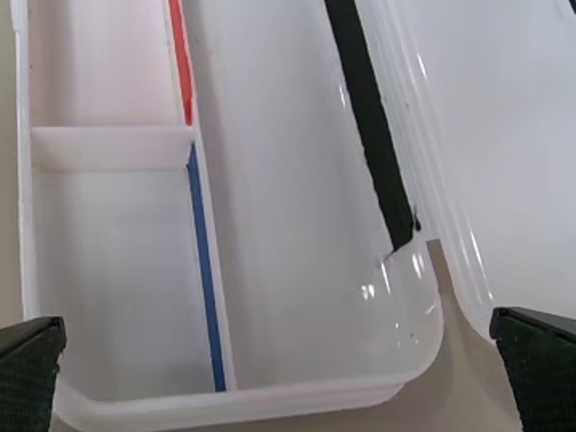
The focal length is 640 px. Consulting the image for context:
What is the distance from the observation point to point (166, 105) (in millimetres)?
166

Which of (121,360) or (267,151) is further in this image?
(267,151)

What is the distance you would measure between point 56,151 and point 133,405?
64 mm

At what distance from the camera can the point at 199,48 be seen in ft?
0.577

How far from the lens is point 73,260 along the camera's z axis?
0.140 metres

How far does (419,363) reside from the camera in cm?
13.3

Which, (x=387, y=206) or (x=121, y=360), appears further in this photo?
(x=387, y=206)

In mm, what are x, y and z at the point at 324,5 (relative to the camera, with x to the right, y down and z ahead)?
(10, -61, 194)

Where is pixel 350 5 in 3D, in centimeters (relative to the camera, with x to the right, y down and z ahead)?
(1.7, -5.8, 18.4)

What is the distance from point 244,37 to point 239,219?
0.187 ft

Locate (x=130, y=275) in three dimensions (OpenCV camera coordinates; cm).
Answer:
(-3.6, 1.3, 14.2)

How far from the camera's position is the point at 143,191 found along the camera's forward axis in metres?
0.152

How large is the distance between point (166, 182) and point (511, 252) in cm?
8.0

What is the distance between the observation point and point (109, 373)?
0.426 ft

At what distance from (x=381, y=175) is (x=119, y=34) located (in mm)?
80

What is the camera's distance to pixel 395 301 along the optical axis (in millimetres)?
149

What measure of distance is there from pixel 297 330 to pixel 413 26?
0.086 metres

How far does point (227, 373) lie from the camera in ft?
0.431

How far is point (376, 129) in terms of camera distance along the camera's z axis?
6.63 inches

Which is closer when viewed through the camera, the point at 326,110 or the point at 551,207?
the point at 551,207

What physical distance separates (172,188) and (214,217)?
1.7 centimetres
